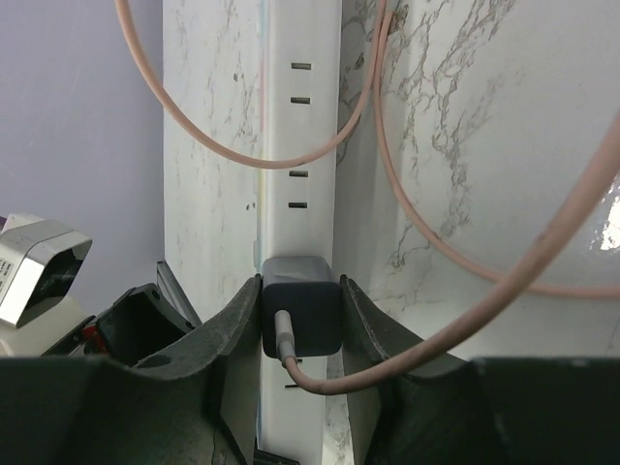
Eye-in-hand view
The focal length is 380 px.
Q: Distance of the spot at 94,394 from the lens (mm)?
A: 33mm
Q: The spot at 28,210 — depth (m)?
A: 0.56m
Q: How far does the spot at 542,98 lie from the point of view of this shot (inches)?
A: 4in
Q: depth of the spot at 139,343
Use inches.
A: 9in
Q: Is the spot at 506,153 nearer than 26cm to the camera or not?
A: yes
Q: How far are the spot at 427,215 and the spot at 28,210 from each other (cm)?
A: 61cm
